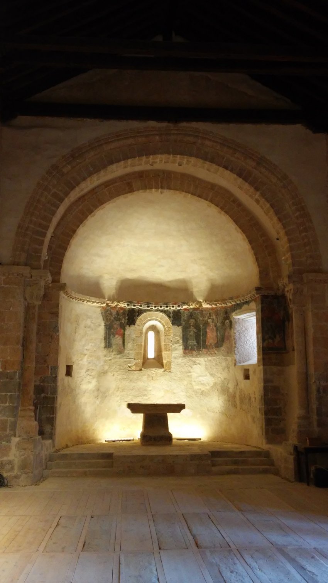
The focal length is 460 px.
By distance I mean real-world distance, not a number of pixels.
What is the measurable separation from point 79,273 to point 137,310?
1.81 m

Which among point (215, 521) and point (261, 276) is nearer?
point (215, 521)

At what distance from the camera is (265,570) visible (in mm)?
3979

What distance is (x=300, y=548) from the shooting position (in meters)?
4.50

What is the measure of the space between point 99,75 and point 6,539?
764 cm

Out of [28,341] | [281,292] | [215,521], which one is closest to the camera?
[215,521]

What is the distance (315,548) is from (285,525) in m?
0.68

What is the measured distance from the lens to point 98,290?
11.0 m

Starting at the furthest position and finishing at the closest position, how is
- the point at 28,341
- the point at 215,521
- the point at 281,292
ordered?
the point at 281,292 > the point at 28,341 > the point at 215,521

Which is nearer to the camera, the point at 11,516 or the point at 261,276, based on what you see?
the point at 11,516

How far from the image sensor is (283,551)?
441 centimetres

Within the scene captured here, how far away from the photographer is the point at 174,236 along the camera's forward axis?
36.4 feet

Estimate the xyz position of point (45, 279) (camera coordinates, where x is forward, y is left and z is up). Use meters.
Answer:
(7.87, 2.03, 0.20)

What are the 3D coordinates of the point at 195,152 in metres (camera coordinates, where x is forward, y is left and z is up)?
(8.82, -0.61, 2.68)

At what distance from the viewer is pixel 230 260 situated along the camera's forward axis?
35.3 feet

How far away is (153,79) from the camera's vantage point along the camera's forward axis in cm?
871

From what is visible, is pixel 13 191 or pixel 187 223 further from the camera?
pixel 187 223

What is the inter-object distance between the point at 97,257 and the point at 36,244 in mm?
2980

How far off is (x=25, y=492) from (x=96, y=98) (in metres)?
6.81

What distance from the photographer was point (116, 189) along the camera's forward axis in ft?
32.6

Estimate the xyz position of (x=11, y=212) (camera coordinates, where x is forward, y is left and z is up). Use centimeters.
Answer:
(798, 265, 138)

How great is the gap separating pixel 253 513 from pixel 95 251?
688cm

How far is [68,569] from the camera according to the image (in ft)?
13.2
